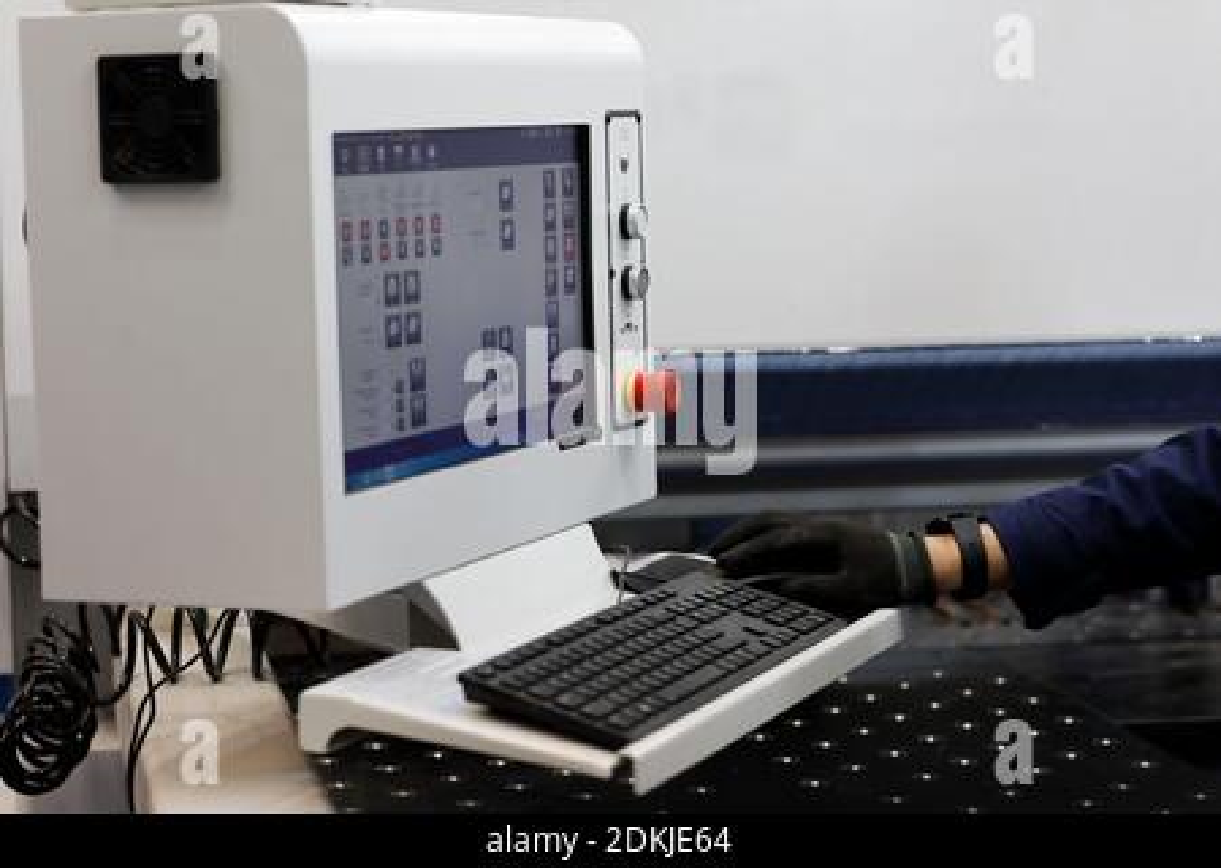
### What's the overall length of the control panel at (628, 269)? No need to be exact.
0.3 metres

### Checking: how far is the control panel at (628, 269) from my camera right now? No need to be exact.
2.9 metres

